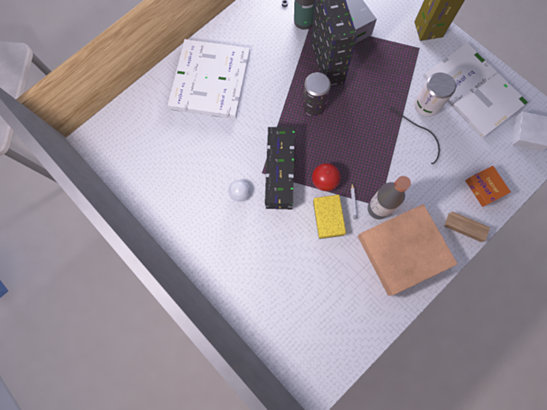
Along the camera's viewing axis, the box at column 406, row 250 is 98.7cm out.
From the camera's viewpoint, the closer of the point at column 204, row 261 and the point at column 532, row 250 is the point at column 204, row 261.
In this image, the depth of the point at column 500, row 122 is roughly 110.3cm.
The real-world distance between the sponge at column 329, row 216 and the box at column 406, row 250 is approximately 20.4cm.
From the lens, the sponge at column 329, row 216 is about 103.0cm away.
